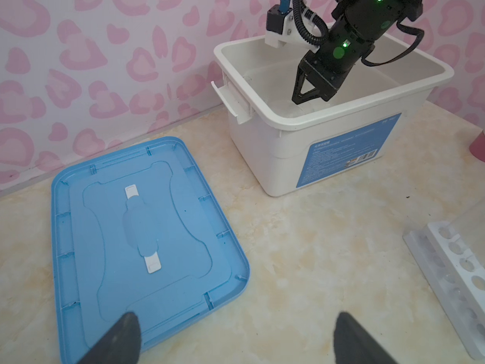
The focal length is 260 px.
**Hey, the gripper's getting a bit close to the blue lid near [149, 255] — which way should it scoot sideways to line up?
[1] left
[2] right**
1

**Given the location of the white bin near [301, 143], what camera-frame translation (left/right, up/down, forward/back) would bring the blue lid near [149, 255] to it?
[1] 21.7 cm left, then 15.1 cm down, then 2.5 cm back
[2] 21.7 cm right, then 15.1 cm down, then 2.5 cm back
[3] 21.7 cm right, then 15.1 cm up, then 2.5 cm back
[4] 21.7 cm left, then 15.1 cm up, then 2.5 cm back**
3

